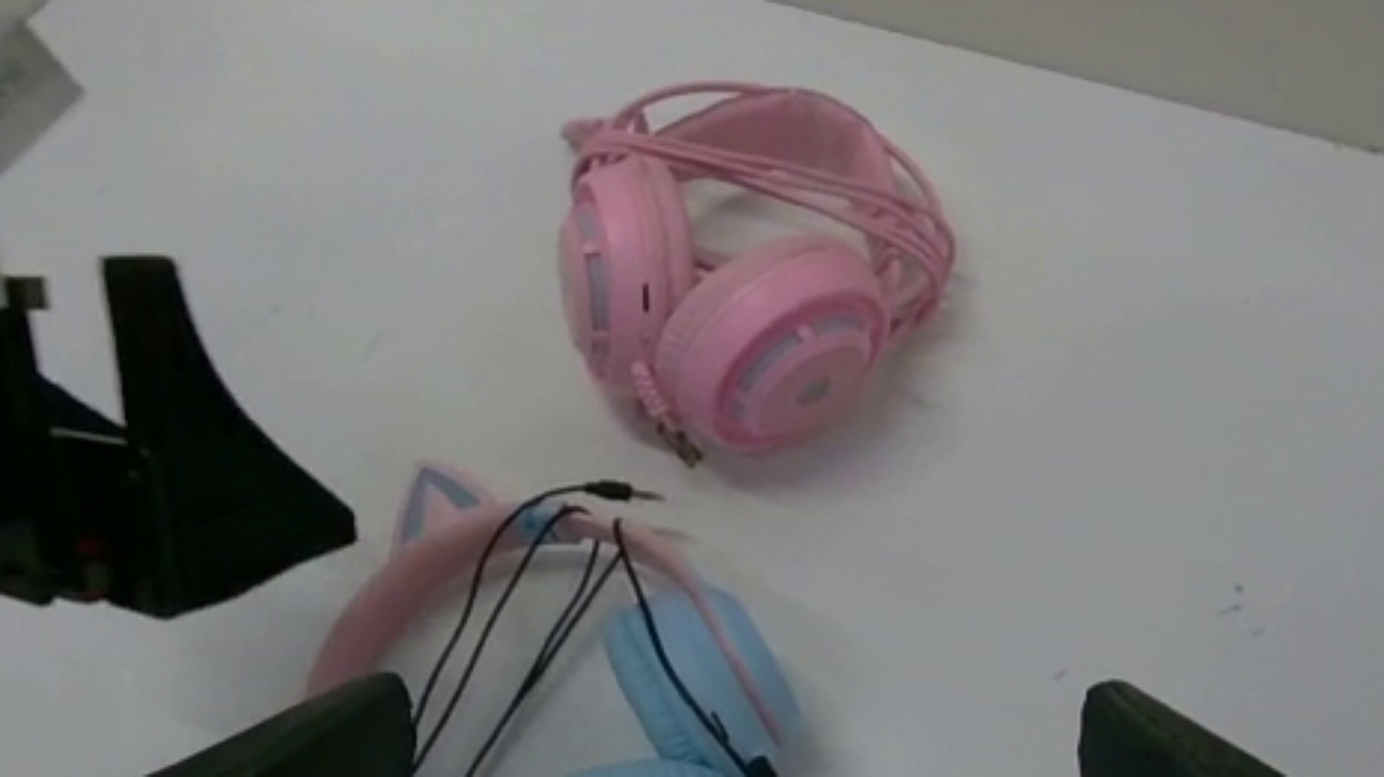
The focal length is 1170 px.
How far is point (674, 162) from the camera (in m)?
0.541
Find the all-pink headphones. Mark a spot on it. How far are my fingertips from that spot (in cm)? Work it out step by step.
Where the fingertips would meet: pixel (739, 704), depth ≈ 14.9 cm
All-pink headphones: pixel (760, 293), depth ≈ 46.9 cm
Ahead = object depth − fingertip depth = 46.9 − 14.9 = 32.0 cm
Right of the fingertips ≈ -0.4 cm
Down from the fingertips ≈ -12.4 cm
Total distance = √(ahead² + right² + down²) = √(32.0² + (-0.4)² + (-12.4)²) = 34.3 cm
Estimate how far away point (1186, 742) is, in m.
0.118
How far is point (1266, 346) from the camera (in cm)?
56.5
